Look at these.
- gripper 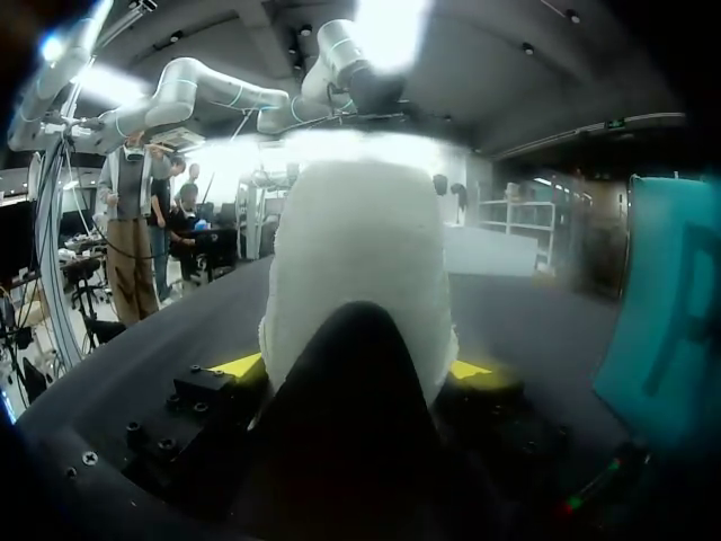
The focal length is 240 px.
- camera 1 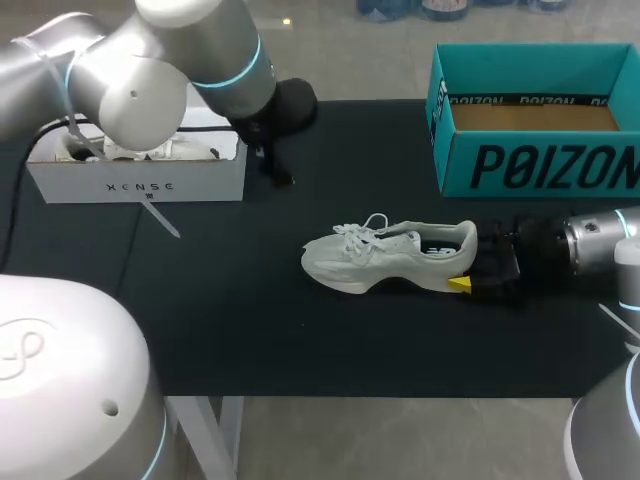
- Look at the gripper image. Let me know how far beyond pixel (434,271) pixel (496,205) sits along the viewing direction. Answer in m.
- roughly 3.89 m
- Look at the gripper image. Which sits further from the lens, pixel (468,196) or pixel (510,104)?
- pixel (468,196)
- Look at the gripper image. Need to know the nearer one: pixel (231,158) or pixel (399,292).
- pixel (399,292)
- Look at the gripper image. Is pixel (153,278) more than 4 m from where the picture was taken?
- no
